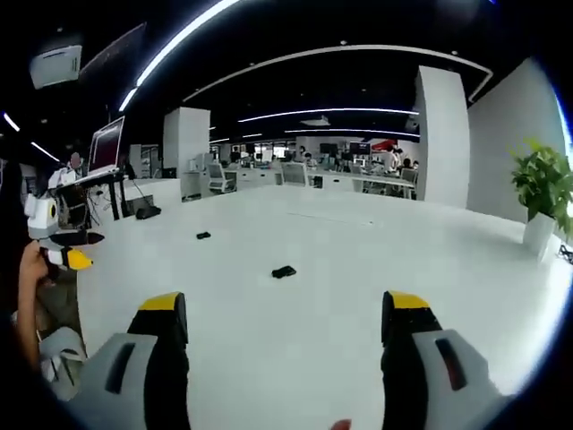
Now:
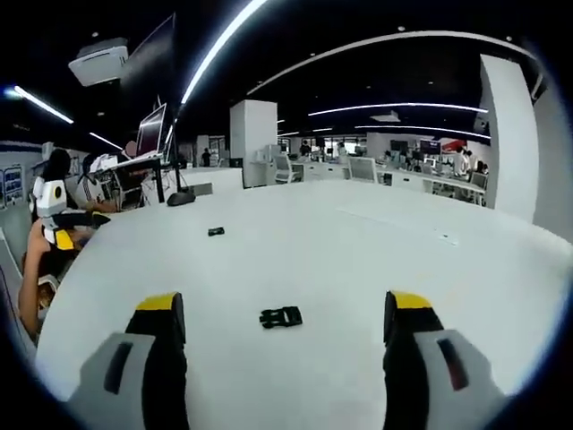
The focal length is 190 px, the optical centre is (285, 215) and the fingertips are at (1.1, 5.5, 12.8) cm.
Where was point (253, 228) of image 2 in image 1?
[229, 233]
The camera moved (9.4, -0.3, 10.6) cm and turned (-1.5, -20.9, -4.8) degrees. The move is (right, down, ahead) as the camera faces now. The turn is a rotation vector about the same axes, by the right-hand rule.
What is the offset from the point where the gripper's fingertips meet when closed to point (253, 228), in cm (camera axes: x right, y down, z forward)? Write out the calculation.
In image 1: (229, 233)
Lens distortion: small
Without the rotation = (229, 233) rotated by (1.5, 20.9, 4.8) degrees = (299, 226)
Disparity in x = 299 - 253 = 46 px
Pixels from centre = 299 - 285 = 14 px
Depth = (focal length * move right - pixels from centre * move ahead) / disparity = (190 * 9.4 - 14 * 10.6) / 46 = (1786 - 148.4) / 46 = 1637.6 / 46 = 35.6 cm
Right of the camera ~ -6.0 cm
Down from the camera ~ 2.6 cm
From the fingertips = (right, down, depth) - fingertips = (-6.0, 2.6, 35.6) - (1.1, 5.5, 12.8) = (-7.1, -2.9, 22.8) cm
Between the fingers? no
